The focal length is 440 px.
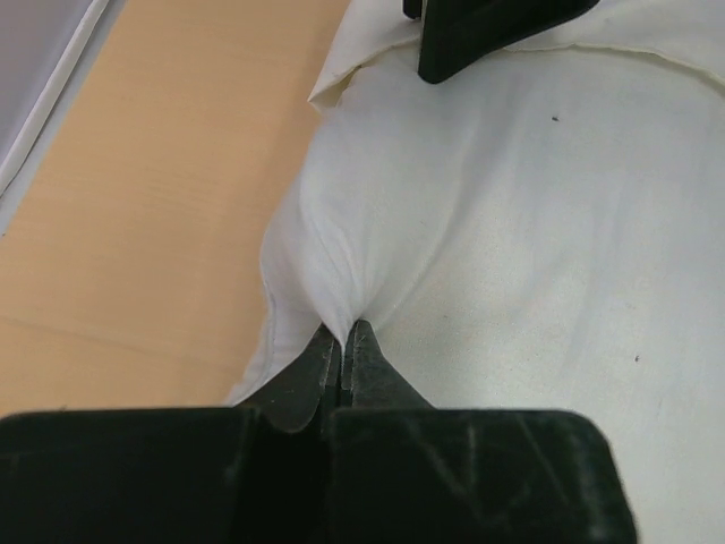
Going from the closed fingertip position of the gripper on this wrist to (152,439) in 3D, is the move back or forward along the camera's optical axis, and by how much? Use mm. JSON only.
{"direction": "back", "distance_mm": 116}

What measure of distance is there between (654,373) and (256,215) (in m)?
0.285

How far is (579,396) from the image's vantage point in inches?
9.75

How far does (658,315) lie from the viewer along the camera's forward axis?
0.876ft

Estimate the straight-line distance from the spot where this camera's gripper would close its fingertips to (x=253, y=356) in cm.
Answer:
17.1

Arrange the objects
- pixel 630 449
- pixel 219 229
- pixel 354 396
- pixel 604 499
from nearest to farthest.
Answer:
pixel 604 499 < pixel 354 396 < pixel 630 449 < pixel 219 229

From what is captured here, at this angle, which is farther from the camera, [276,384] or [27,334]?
[27,334]

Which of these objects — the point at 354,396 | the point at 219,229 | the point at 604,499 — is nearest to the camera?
the point at 604,499

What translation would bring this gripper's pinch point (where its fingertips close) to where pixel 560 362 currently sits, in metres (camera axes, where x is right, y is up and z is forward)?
(0.117, -0.031, 0.102)

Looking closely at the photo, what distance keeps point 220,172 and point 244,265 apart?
0.270ft

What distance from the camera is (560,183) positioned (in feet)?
0.935

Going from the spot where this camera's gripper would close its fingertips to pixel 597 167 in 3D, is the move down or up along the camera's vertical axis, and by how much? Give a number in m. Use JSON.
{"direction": "up", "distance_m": 0.091}

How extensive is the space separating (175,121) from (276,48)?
113 millimetres

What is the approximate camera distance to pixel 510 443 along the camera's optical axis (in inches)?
1.30

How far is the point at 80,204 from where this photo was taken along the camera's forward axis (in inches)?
13.17

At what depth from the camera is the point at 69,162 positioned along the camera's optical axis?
1.135 ft

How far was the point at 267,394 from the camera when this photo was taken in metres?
0.085

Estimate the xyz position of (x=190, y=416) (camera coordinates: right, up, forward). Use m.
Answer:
(-0.014, -0.011, 0.035)

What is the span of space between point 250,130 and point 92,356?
208mm

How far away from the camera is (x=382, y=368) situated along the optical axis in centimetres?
9.9

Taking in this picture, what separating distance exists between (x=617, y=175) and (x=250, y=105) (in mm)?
287

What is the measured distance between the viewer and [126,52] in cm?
38.4

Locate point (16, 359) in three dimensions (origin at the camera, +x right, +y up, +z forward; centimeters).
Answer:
(-23.5, -5.5, 29.5)

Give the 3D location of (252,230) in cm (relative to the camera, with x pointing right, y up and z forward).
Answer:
(-8.6, 3.6, 33.6)

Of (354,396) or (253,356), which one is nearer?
(354,396)

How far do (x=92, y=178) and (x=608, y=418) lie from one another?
0.395 meters
